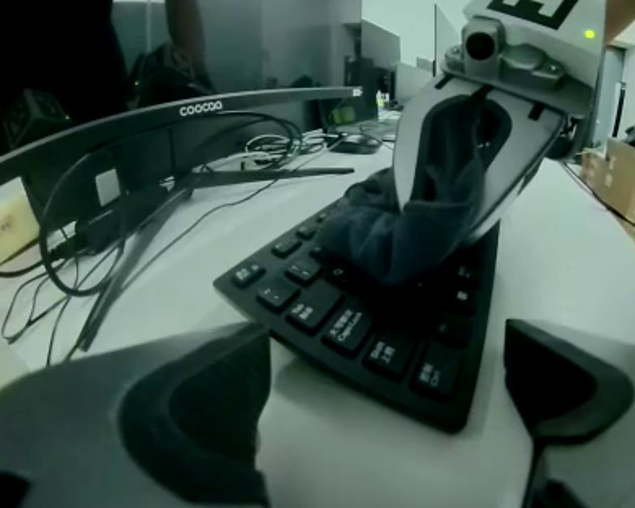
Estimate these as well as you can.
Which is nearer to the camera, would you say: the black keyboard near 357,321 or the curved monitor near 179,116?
Of the black keyboard near 357,321 and the curved monitor near 179,116, the camera is closer to the black keyboard.
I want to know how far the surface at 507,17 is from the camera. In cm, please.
The camera is separated from the surface at 507,17 by 7.2 cm.
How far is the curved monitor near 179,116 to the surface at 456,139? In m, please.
The curved monitor near 179,116 and the surface at 456,139 sit about 0.224 m from each other.
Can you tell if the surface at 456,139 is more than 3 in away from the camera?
yep
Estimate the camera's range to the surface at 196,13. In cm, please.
The surface at 196,13 lies at roughly 15.3 cm from the camera.
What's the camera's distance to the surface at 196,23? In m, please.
The surface at 196,23 lies at roughly 0.159 m from the camera.
